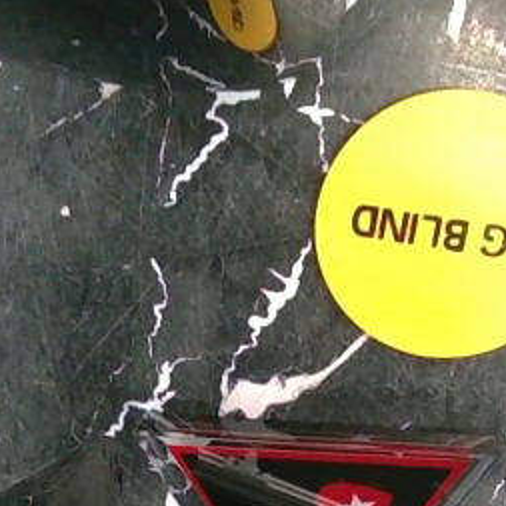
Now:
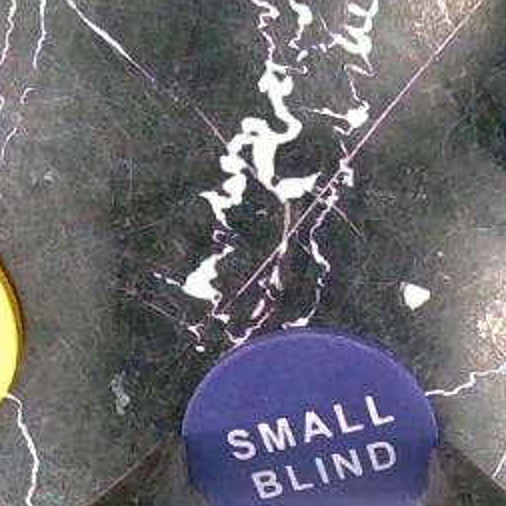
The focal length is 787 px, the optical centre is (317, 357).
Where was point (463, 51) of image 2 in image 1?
out of view
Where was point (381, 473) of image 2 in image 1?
out of view
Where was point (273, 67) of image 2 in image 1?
out of view
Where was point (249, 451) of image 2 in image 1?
out of view
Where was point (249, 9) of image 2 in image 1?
out of view
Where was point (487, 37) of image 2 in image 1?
out of view
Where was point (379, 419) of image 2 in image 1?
out of view
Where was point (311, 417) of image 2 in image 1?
out of view
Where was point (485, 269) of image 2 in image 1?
out of view
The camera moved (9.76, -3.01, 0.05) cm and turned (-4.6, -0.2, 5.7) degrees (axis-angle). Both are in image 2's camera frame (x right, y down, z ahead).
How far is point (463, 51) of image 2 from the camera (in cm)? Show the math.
Match in image 1: out of view, so can't triangulate
Depth by eye ≈ 11.9 cm
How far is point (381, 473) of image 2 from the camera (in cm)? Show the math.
Match in image 1: out of view, so can't triangulate
Depth by eye ≈ 14.8 cm
